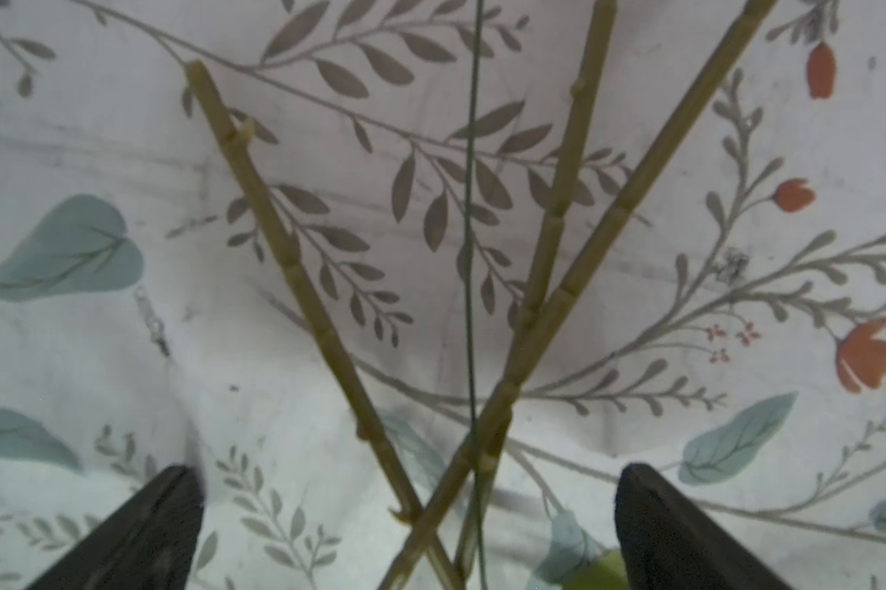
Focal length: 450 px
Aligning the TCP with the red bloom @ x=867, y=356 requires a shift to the right.
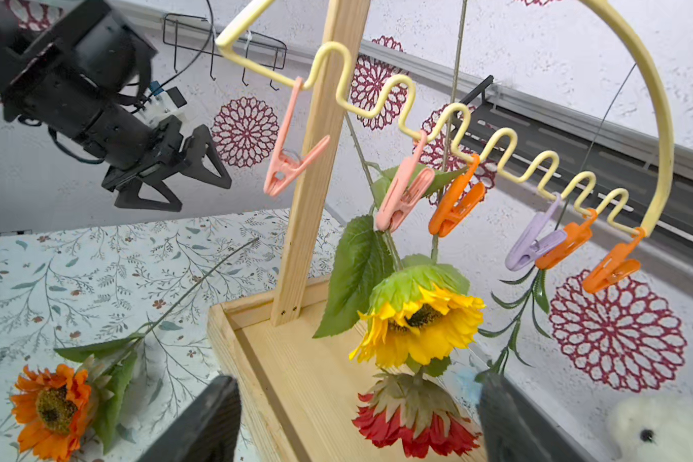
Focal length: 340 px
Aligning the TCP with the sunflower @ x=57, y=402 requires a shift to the left.
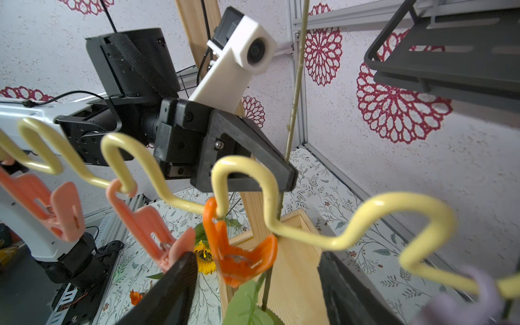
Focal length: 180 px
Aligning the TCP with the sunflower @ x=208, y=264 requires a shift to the left.
